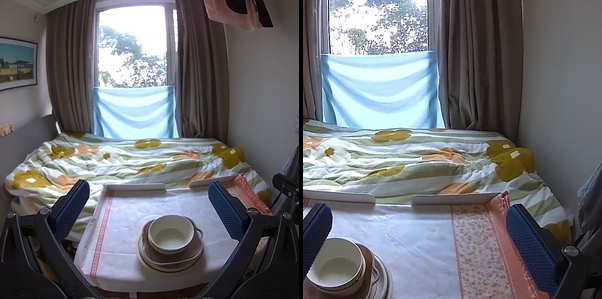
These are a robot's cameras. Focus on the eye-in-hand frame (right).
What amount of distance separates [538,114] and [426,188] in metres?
0.897

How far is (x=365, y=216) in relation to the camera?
52.5 cm

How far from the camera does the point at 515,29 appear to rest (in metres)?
1.329

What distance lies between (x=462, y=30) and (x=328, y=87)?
1.208 metres

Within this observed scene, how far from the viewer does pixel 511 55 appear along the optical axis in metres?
1.400

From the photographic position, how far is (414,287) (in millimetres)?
357

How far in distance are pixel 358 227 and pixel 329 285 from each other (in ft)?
0.742

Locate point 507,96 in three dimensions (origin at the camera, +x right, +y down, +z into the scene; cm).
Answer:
(42.6, -39.4, 152.0)

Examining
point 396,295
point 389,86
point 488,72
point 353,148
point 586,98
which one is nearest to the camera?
point 396,295

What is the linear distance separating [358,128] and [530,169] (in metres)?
1.428

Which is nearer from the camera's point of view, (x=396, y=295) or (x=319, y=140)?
(x=396, y=295)

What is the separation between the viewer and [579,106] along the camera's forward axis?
0.900 meters

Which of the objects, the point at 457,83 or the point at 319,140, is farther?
the point at 457,83

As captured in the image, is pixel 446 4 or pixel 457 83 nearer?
pixel 446 4

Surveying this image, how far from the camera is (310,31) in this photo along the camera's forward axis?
113.2 centimetres

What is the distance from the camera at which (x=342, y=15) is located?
1.295 meters

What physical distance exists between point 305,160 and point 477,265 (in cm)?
113.5

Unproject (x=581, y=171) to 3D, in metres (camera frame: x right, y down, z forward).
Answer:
(0.651, 0.109, 0.895)

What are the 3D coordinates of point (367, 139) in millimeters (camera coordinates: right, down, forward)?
(-556, -65, 1291)

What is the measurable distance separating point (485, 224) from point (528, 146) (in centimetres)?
105.9

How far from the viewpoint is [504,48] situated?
137.2 cm

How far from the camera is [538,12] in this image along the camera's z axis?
1090mm

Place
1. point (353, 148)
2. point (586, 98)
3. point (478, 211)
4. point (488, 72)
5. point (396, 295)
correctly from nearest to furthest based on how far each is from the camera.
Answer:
1. point (396, 295)
2. point (478, 211)
3. point (586, 98)
4. point (353, 148)
5. point (488, 72)
